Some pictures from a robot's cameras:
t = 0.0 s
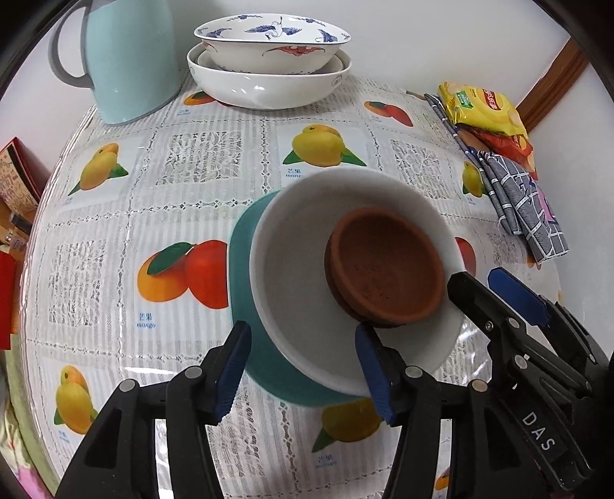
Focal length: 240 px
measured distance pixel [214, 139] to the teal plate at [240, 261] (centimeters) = 15.8
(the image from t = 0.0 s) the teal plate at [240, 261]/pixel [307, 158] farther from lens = pixel [307, 158]
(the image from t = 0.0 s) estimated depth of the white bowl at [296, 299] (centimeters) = 11.2
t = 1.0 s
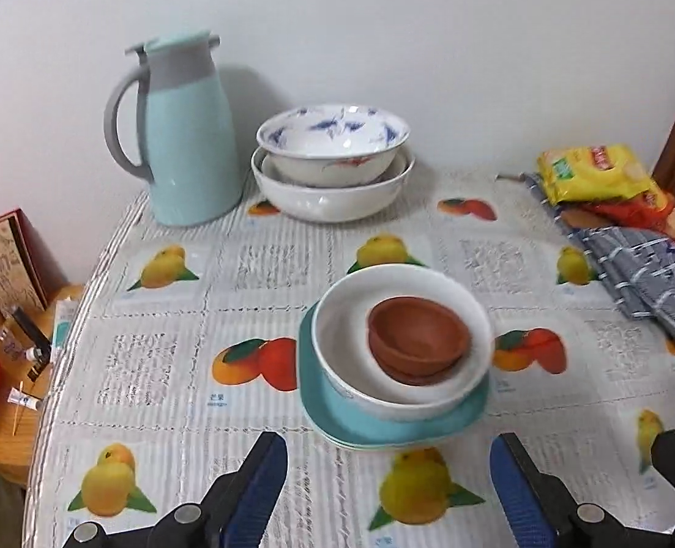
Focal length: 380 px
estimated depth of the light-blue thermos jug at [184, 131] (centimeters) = 38.4
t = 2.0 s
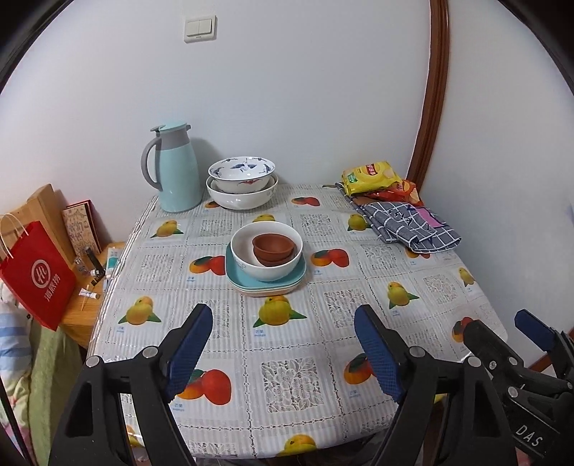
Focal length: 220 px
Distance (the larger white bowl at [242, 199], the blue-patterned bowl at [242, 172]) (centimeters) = 16.4
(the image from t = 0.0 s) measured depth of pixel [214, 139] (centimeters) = 20.4
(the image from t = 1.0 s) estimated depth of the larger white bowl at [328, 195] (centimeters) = 38.7
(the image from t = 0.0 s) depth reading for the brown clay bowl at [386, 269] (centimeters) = 12.6
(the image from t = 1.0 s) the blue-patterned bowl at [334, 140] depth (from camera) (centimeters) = 51.3
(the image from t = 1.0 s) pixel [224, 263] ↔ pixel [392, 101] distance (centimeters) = 33.5
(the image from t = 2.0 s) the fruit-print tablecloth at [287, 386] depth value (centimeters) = 26.4
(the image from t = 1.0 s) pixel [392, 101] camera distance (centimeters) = 51.7
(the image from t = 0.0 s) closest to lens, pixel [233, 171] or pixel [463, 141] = pixel [233, 171]
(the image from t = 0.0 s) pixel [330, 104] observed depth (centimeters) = 25.6
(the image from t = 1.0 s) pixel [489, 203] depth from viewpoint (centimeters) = 50.8
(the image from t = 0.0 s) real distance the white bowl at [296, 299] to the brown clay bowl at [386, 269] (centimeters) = 5.4
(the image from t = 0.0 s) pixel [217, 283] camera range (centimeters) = 16.5
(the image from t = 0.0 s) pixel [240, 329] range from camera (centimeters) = 10.4
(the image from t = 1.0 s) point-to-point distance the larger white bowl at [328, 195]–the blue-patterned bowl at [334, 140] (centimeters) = 16.6
